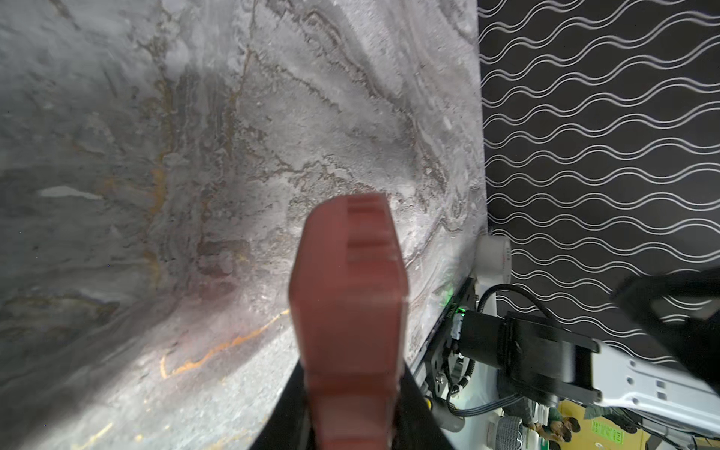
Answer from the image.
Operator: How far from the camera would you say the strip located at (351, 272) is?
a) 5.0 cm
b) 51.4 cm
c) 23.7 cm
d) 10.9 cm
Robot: a) 5.0 cm
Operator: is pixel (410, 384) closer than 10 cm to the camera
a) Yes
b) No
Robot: a) Yes
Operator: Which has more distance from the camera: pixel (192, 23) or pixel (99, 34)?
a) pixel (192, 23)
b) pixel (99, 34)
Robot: a) pixel (192, 23)
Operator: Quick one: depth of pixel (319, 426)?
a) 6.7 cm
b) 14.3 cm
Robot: a) 6.7 cm
